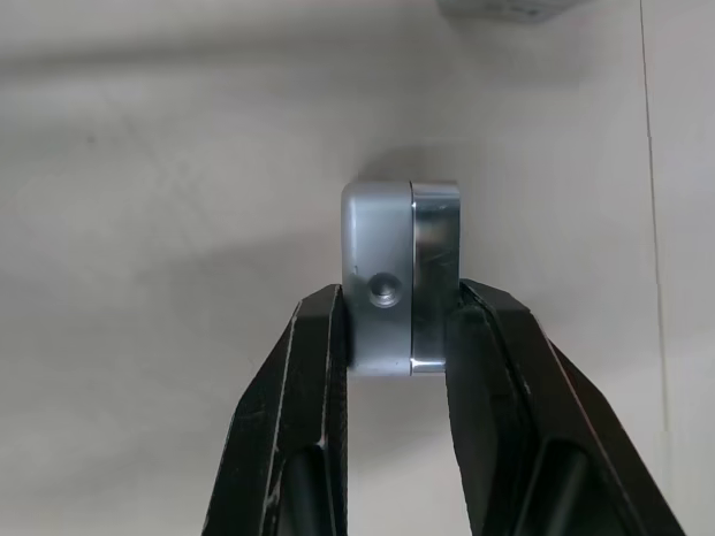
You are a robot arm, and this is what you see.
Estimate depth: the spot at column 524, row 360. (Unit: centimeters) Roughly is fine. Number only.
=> 7
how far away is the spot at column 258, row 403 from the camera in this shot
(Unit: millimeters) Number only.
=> 64
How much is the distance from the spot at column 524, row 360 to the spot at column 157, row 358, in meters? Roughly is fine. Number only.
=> 0.09
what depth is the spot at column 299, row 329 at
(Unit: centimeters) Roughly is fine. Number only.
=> 8
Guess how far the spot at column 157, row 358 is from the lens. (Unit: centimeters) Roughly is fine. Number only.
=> 11
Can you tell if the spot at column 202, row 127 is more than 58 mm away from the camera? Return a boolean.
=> true
